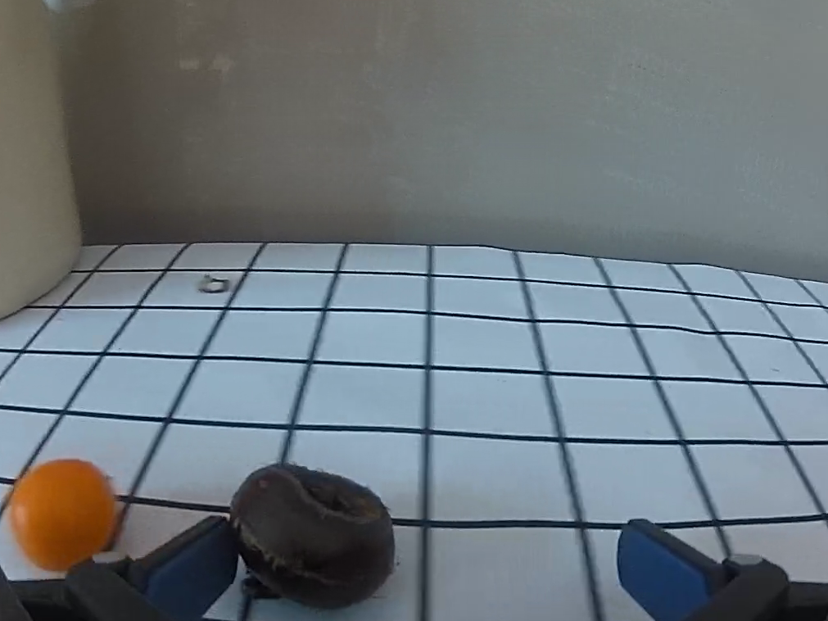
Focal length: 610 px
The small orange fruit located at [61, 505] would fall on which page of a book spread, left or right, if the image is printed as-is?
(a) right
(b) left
b
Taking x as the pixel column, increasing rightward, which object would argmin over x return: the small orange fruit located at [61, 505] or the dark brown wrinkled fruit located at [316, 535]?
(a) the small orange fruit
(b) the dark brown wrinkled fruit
a
